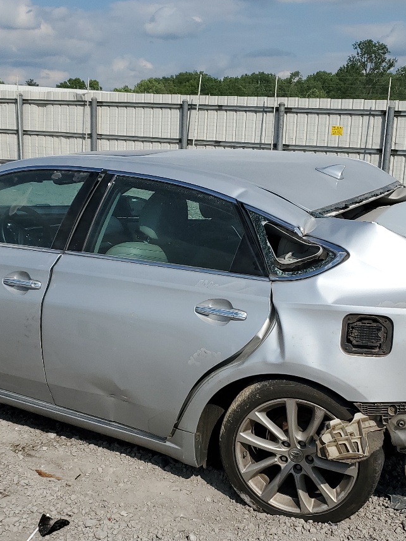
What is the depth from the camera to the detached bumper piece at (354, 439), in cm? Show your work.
Edge pixels: (318, 438), (383, 438)
Actual size across the view ≈ 27.7 cm
Size in the image = 383 - 318 = 65 px
Focal length ≈ 770 px
Depth = focal length · actual size / size in the image = 770 · 27.7 / 65 = 328.1 cm
